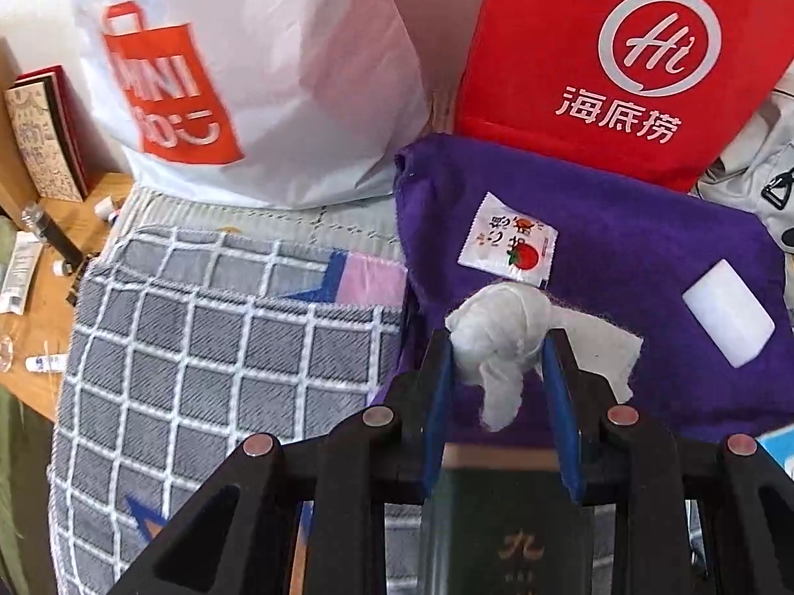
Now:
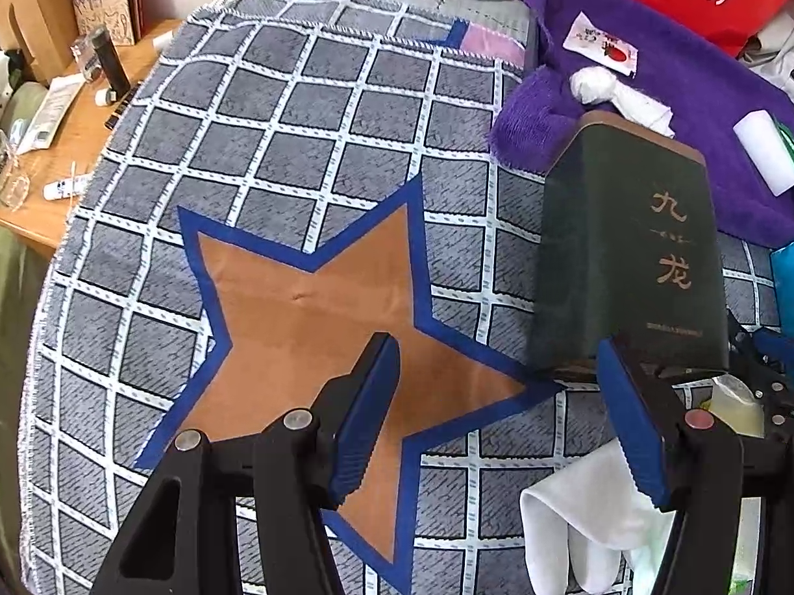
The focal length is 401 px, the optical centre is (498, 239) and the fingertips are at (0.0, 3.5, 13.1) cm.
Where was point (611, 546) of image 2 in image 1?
out of view
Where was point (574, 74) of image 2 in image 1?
[457, 321]
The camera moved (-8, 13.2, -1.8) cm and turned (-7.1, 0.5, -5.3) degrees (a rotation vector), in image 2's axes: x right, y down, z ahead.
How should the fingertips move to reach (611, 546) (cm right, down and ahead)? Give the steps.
Same point in image 1: out of view, so can't triangulate
Depth ≈ 12.7 cm
Right of the camera ≈ 4.8 cm
Down from the camera ≈ 13.0 cm
From the fingertips = (right, down, depth) − fingertips = (4.8, 13.0, 12.7) − (0.0, 3.5, 13.1) = (4.8, 9.5, -0.4) cm
Between the fingers? no
